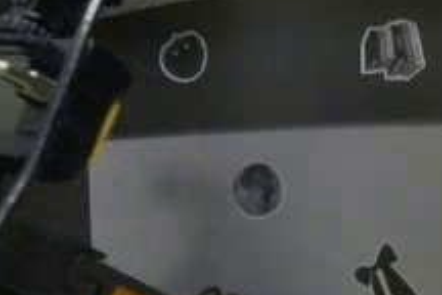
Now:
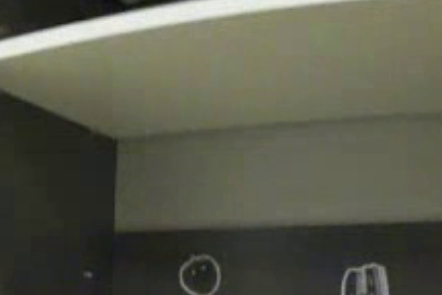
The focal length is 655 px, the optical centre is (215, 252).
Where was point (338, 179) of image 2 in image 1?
out of view
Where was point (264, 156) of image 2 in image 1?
out of view
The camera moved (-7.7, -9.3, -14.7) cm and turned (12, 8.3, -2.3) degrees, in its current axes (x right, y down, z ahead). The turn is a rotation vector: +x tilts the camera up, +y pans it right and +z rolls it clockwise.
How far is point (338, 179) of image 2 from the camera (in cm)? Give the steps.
Same point in image 1: out of view, so can't triangulate
Depth ~ 61.1 cm
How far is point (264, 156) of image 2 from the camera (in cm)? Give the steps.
Same point in image 1: out of view, so can't triangulate
Depth ~ 64.1 cm
